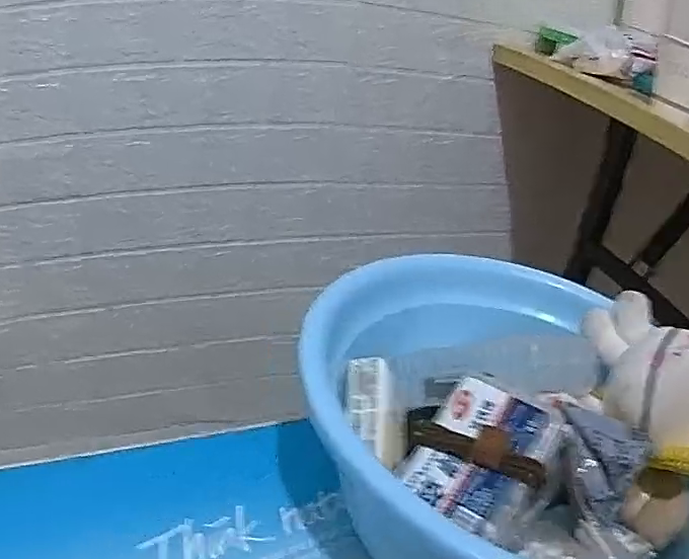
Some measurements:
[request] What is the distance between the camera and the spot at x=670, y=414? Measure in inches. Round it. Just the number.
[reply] 11
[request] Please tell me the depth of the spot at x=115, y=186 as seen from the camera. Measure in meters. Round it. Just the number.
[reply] 0.67
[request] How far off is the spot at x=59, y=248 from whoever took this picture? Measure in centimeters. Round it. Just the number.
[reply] 67
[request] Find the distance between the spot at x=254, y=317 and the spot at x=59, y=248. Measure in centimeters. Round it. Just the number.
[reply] 28
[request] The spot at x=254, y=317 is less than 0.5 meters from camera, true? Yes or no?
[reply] no
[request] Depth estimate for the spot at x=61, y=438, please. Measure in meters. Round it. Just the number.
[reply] 0.80
